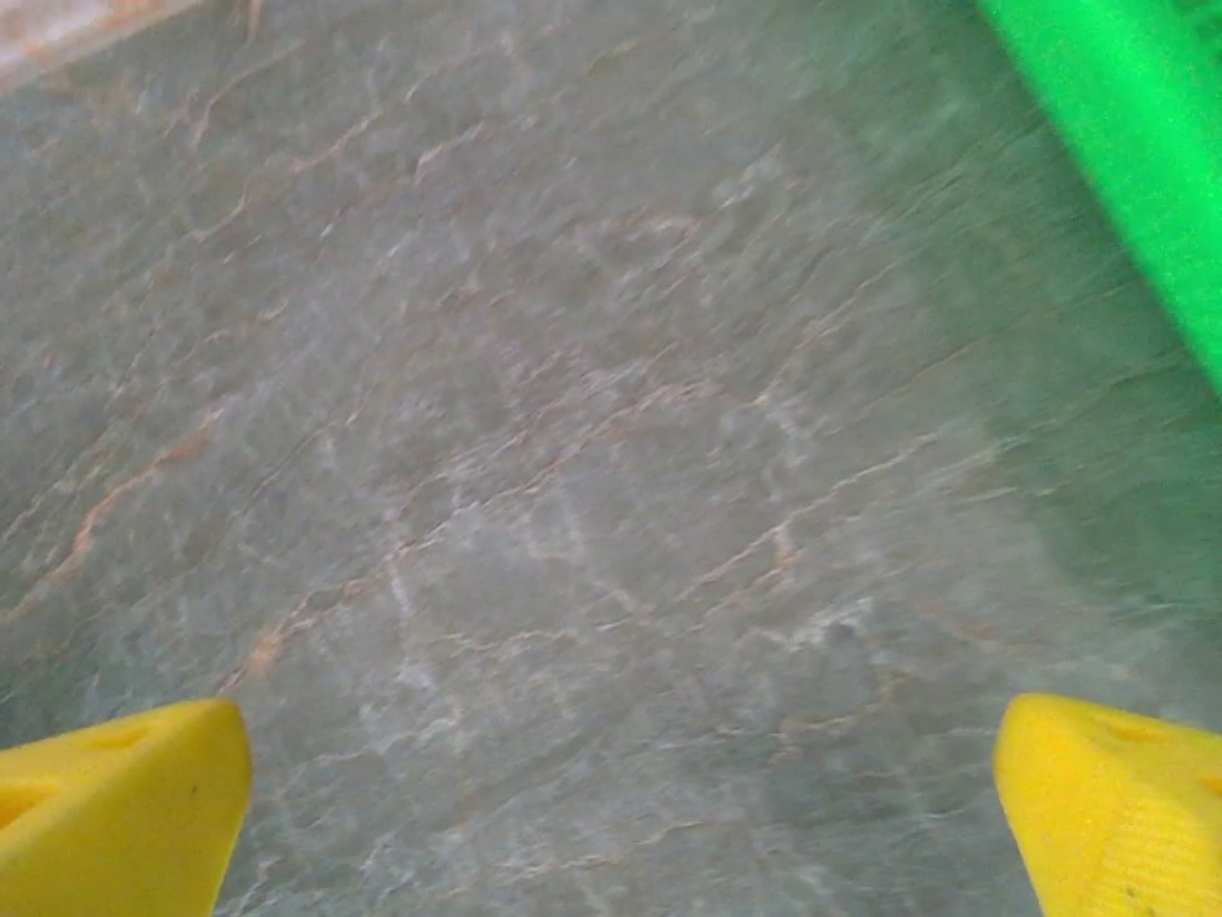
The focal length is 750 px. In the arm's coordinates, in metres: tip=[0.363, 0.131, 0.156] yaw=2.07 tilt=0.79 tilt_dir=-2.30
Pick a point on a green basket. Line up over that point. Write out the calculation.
Green basket: pixel (1127, 71)
Spot straight below the gripper: (775, 694)
Error right in the image ≈ 0.088 m
Error up in the image ≈ 0.120 m
Image right, in the arm's axes = (cos(yaw), sin(yaw)) = (cos(2.07), sin(2.07)) = (-0.479, 0.878)
Image up, in the arm's axes = (-sin(yaw), cos(yaw)) = (-0.878, -0.479)
Move = error right × image right + error up × image up = 0.088 × (-0.479, 0.878) + 0.120 × (-0.878, -0.479) = (-0.148, 0.020) m
New position = tip + move = (0.363, 0.131) + (-0.148, 0.020) = (0.215, 0.151) m
Length of the move = √((-0.148)² + 0.020²) = 0.149 m
Lined up already (within 0.02 m)? 0.149 ≥ 0.02, so no
